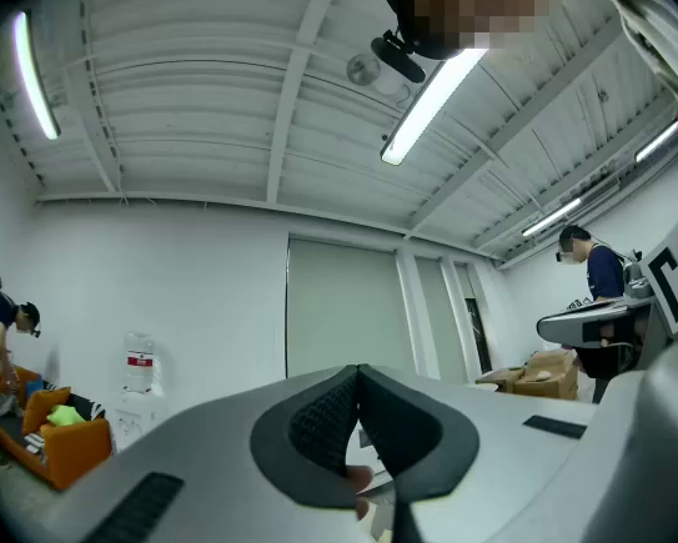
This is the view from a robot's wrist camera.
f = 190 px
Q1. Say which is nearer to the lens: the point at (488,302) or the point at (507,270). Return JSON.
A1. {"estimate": "point at (488,302)"}

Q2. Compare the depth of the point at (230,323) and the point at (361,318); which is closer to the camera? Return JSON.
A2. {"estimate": "point at (230,323)"}

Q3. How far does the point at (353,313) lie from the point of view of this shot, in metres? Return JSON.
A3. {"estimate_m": 2.09}

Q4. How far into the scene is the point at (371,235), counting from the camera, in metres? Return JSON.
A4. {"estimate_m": 2.49}

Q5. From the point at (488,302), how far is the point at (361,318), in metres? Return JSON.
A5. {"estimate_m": 2.70}

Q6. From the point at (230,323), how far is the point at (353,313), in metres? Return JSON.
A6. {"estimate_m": 1.25}

